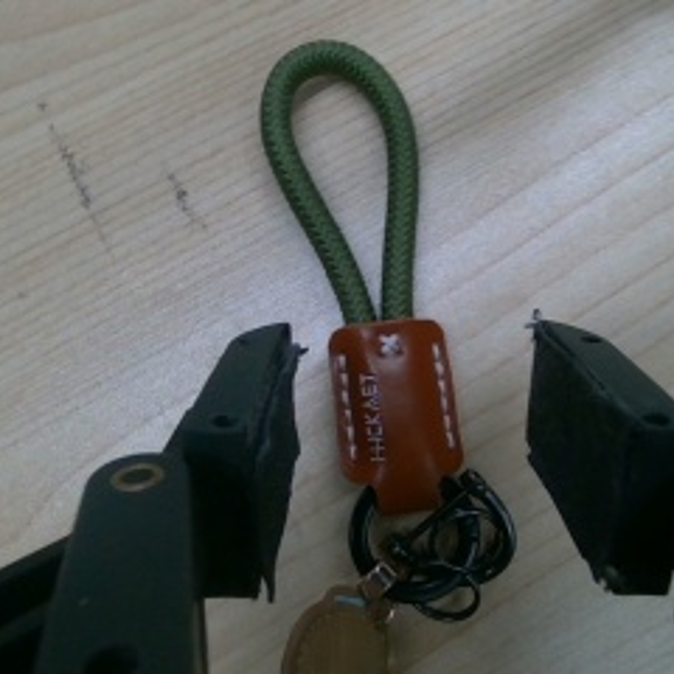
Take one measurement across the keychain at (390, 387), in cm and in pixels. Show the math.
Real span: about 11.7 cm
Endpoints: (378, 63), (398, 602)
Span in pixels = sqrt((398 - 378)^2 + (602 - 63)^2) = 539 px
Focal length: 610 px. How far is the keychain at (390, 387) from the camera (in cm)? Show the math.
Distance from the camera = focal length * real span / span in pixels = 610 * 11.7 / 539 = 13.2 cm
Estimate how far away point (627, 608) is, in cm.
12.9
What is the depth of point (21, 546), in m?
0.138
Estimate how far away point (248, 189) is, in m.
0.141
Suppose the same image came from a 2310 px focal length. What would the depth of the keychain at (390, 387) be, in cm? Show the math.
Distance from the camera = focal length * real span / span in pixels = 2310 * 11.7 / 539 = 50.1 cm
